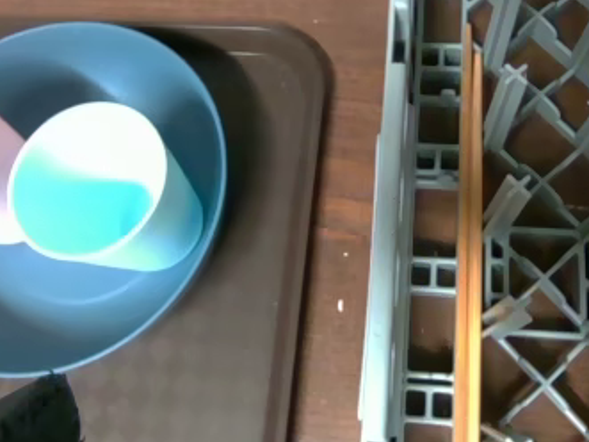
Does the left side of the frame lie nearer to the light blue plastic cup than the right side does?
Yes
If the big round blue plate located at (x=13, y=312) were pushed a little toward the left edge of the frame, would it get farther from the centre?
Yes
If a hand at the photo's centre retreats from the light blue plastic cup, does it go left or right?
Right
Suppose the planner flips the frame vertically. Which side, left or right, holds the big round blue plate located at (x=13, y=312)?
Left
